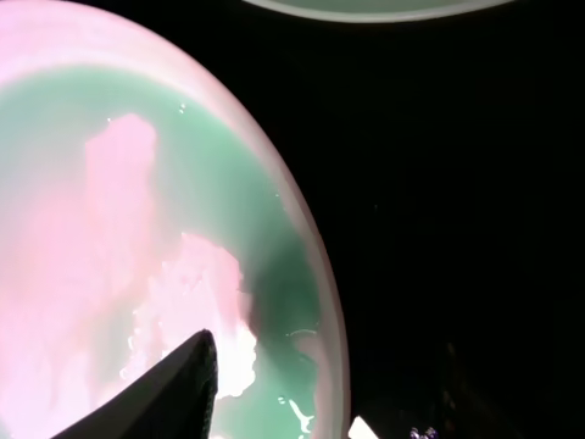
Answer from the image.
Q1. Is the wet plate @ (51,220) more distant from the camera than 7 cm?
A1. Yes

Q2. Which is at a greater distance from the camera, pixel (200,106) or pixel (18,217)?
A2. Pixel (18,217)

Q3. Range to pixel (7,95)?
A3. Approximately 12.8 cm

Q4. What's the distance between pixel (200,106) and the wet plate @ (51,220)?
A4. Approximately 6.5 cm

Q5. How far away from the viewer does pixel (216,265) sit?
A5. Approximately 11.3 cm

